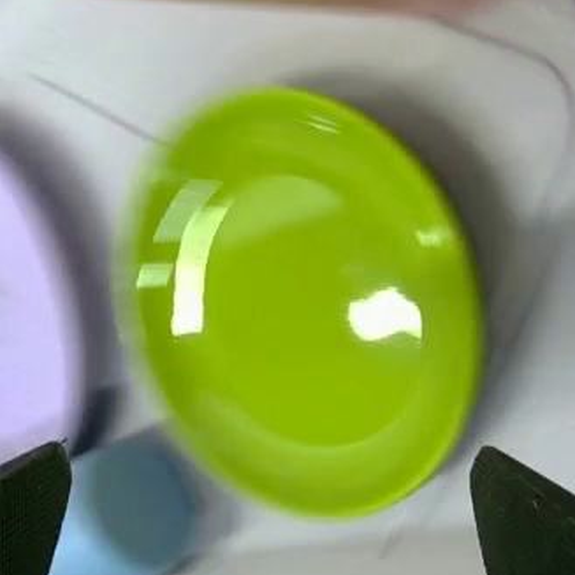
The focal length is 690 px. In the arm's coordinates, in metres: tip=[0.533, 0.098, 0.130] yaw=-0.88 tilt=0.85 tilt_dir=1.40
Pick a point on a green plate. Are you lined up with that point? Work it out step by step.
Green plate: at (305, 306)
Going straight down, the gripper lands at: (447, 374)
Error right in the picture ≈ -0.060 m
Error up in the picture ≈ 0.014 m
Picture right, in the arm's axes = (cos(yaw), sin(yaw)) = (cos(-0.88), sin(-0.88)) = (0.637, -0.771)
Picture up, in the arm's axes = (-sin(yaw), cos(yaw)) = (0.771, 0.637)
Move = error right × picture right + error up × picture up = -0.060 × (0.637, -0.771) + 0.014 × (0.771, 0.637) = (-0.027, 0.055) m
New position = tip + move = (0.533, 0.098) + (-0.027, 0.055) = (0.506, 0.153) m
Length of the move = √((-0.027)² + 0.055²) = 0.061 m
Lined up (within 0.02 m)? 0.061 ≥ 0.02, so no
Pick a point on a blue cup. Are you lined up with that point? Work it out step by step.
Blue cup: at (129, 524)
Going straight down, the gripper lands at: (447, 374)
Error right in the picture ≈ -0.123 m
Error up in the picture ≈ -0.078 m
Picture right, in the arm's axes = (cos(yaw), sin(yaw)) = (cos(-0.88), sin(-0.88)) = (0.637, -0.771)
Picture up, in the arm's axes = (-sin(yaw), cos(yaw)) = (0.771, 0.637)
Move = error right × picture right + error up × picture up = -0.123 × (0.637, -0.771) + (-0.078) × (0.771, 0.637) = (-0.138, 0.045) m
New position = tip + move = (0.533, 0.098) + (-0.138, 0.045) = (0.395, 0.143) m
Length of the move = √((-0.138)² + 0.045²) = 0.145 m
Lined up (within 0.02 m)? 0.145 ≥ 0.02, so no
